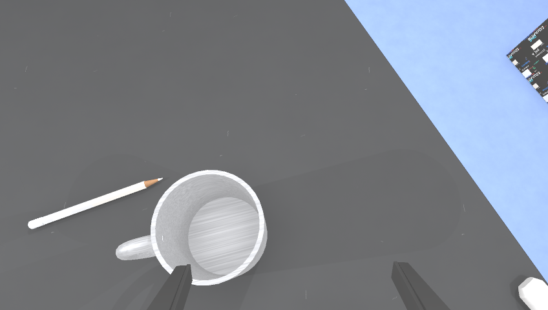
Using the camera on my hand, how far up or down is the plug at pixel (534, 294) from where I point (centimeters)?
Go 8.5cm down.
Of the pencil at pixel (90, 203) and the mug at pixel (204, 228), which is nearer to your fingertips?
closer: the mug
How long is a straight line from the fingertips to pixel (512, 262) (centimeters)?
23.1cm.
How far do the arm's fingertips sit from pixel (290, 93) (centimeters)?
Looks like 20.8cm.
The plug at pixel (534, 294) on the left side of the tool? Yes or no?
No.
What is the forward (approach-axis) distance from the jaw tips to the plug at pixel (534, 294) (centimeters)?
6.7cm along the approach axis.
In the direction the fingers point, how far is pixel (169, 213) ahead of the jaws (centimeters)?
Roughly 6.7cm ahead of the tips.
